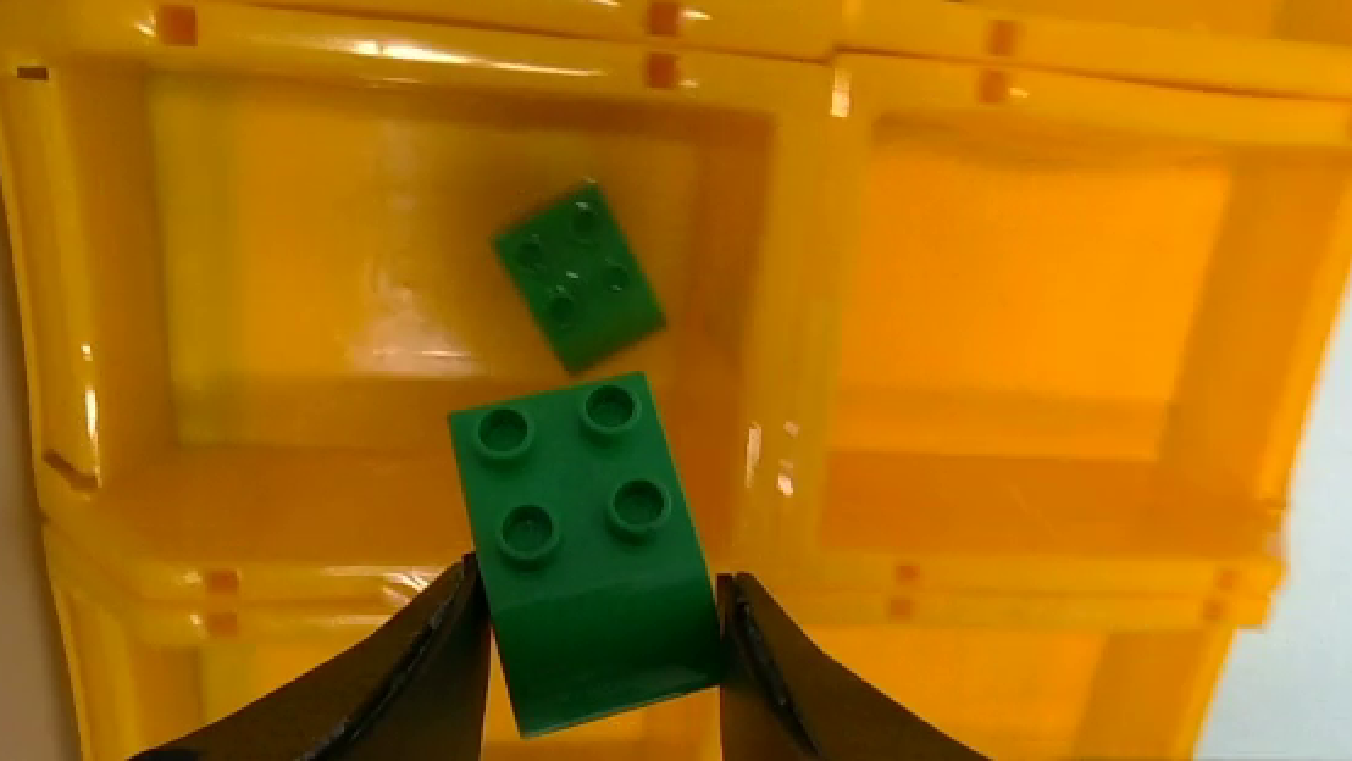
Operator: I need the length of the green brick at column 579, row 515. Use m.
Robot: 0.049
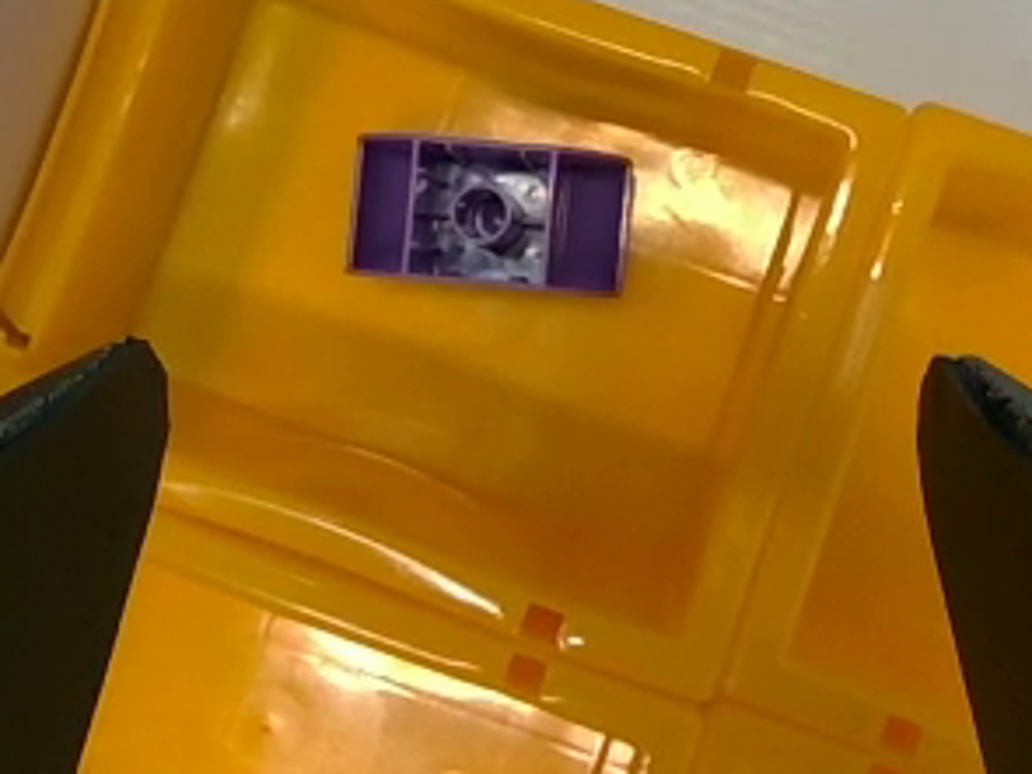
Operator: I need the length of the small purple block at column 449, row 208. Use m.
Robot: 0.060
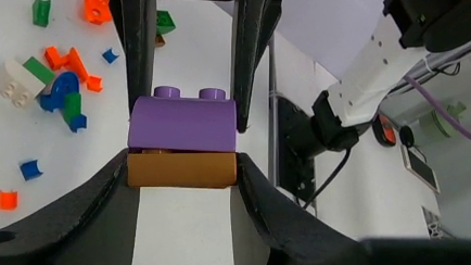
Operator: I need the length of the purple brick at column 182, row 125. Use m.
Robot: 0.031
